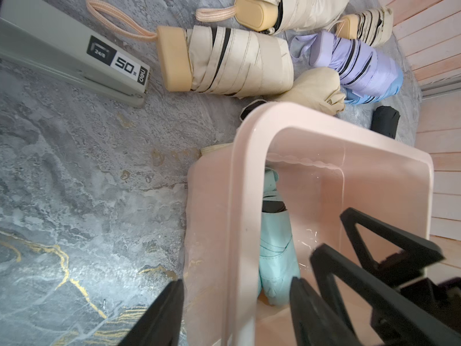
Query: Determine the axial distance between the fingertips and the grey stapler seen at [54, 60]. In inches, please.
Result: Around 3.6 in forward.
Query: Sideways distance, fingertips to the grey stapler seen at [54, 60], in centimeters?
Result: 12.7 cm to the left, more or less.
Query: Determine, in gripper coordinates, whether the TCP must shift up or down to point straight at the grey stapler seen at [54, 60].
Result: It's up.
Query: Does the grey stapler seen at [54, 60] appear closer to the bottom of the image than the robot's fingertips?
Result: No.
